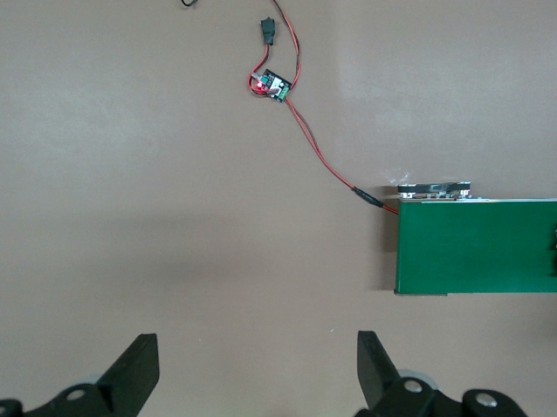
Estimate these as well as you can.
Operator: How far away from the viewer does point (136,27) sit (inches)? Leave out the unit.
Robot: 21.8
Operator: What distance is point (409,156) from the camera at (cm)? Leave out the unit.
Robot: 57.2
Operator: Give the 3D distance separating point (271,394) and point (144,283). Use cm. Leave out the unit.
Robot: 32.9
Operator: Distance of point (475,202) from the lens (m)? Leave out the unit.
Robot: 0.510
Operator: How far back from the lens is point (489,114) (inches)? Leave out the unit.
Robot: 21.8
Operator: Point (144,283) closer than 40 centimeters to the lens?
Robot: Nope.
